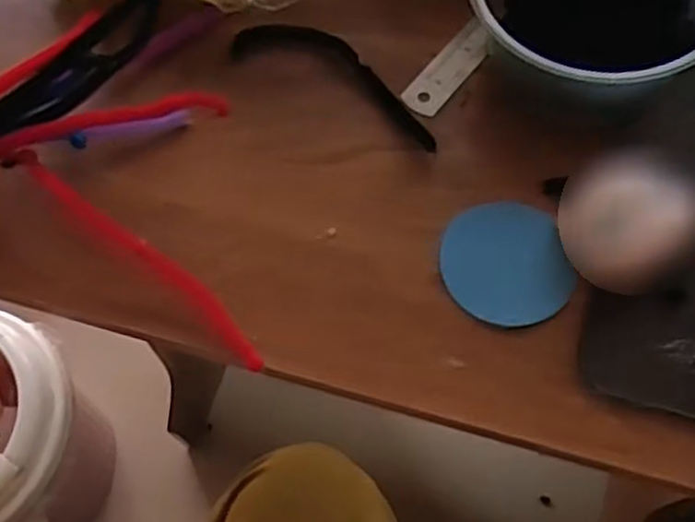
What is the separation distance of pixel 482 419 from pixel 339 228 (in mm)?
104

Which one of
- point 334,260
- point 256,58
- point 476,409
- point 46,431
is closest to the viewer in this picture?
point 476,409

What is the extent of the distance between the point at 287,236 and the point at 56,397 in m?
0.499

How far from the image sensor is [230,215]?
1.102 ft

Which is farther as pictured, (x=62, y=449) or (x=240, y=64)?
(x=62, y=449)

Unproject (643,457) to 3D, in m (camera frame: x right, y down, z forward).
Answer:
(0.115, 0.076, 0.287)

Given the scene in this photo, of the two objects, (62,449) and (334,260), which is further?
(62,449)

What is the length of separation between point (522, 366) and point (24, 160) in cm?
22.8

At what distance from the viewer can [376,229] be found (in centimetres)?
33.3

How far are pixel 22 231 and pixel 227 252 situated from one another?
0.297ft

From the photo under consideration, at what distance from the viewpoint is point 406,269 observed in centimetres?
32.5

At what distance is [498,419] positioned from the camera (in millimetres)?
293

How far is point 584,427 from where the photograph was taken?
291 millimetres

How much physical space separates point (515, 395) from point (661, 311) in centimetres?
7.2

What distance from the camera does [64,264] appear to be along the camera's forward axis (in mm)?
322

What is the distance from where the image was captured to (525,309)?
1.020 feet

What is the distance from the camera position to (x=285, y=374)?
30.5cm

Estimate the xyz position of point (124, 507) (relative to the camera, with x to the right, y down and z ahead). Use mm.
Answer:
(-293, 324, 972)

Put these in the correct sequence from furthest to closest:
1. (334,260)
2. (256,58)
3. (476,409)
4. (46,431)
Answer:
(46,431)
(256,58)
(334,260)
(476,409)

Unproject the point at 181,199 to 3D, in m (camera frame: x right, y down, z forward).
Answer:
(-0.076, -0.028, 0.337)

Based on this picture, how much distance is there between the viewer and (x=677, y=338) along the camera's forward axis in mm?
303
